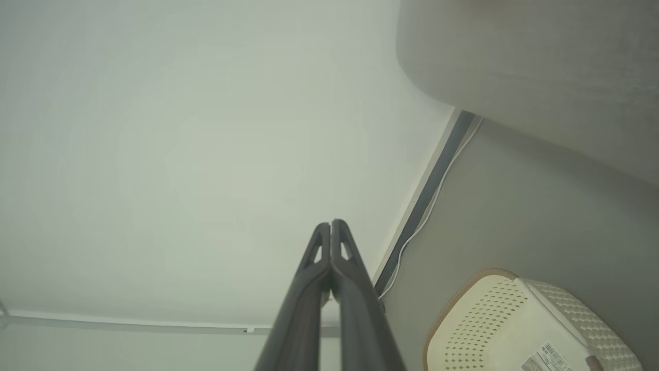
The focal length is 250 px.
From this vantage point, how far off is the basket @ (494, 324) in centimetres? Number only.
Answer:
48.4
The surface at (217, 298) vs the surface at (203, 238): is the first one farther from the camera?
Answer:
Yes.
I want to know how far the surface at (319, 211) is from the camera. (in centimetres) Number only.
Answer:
77.9
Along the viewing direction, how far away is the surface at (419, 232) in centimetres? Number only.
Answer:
84.8
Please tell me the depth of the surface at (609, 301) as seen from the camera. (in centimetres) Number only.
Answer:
36.0
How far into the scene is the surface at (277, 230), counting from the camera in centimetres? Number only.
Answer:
78.7
